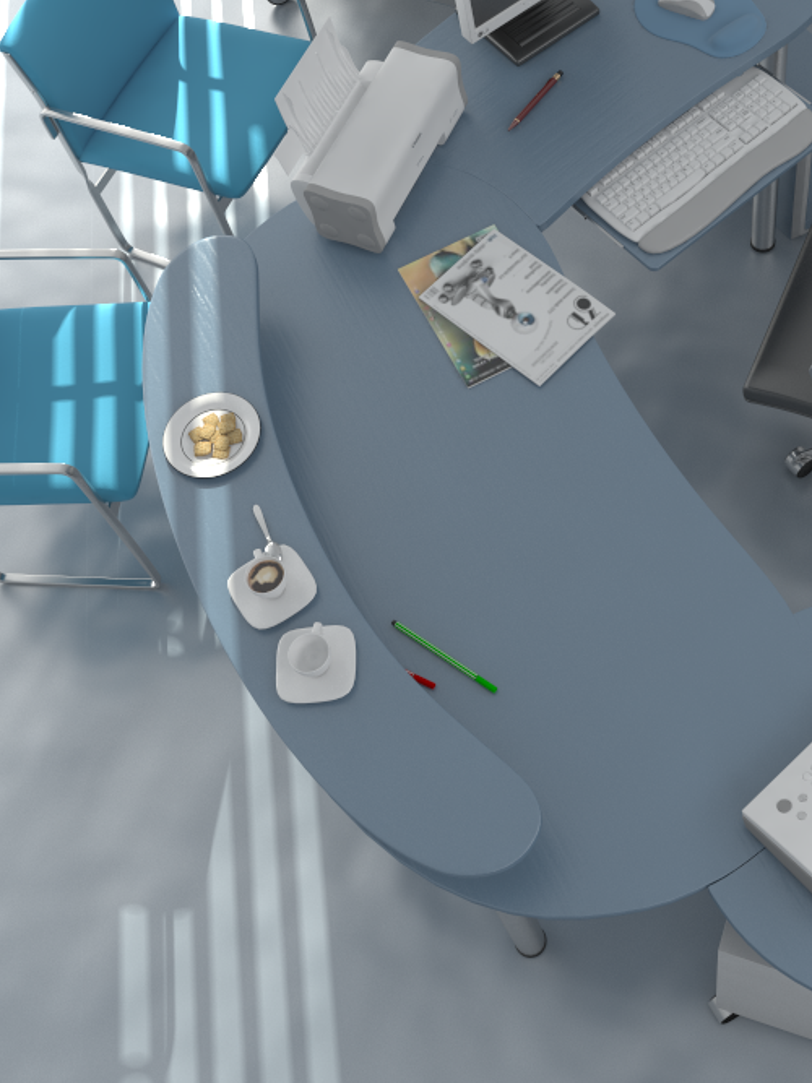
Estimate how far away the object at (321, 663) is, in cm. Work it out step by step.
Edge pixels: (317, 622), (317, 703)
True size ~ 11.9 cm
Apparent size = 703 - 622 = 81 px
Focal length ~ 1440 px
Depth = focal length * true size / apparent size = 1440 * 11.9 / 81 = 211.6 cm
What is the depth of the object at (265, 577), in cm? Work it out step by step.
Edge pixels: (263, 552), (263, 598)
True size ~ 6.9 cm
Apparent size = 598 - 552 = 46 px
Depth = focal length * true size / apparent size = 1440 * 6.9 / 46 = 216.0 cm
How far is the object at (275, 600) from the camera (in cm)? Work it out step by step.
Edge pixels: (239, 610), (305, 563)
True size ~ 12.4 cm
Apparent size = sqrt((305 - 239)**2 + (610 - 563)**2) = 81 px
Depth = focal length * true size / apparent size = 1440 * 12.4 / 81 = 220.4 cm
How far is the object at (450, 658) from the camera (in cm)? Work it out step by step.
Edge pixels: (392, 622), (496, 691)
True size ~ 19.7 cm
Apparent size = sqrt((496 - 392)**2 + (691 - 622)**2) = 125 px
Depth = focal length * true size / apparent size = 1440 * 19.7 / 125 = 226.9 cm
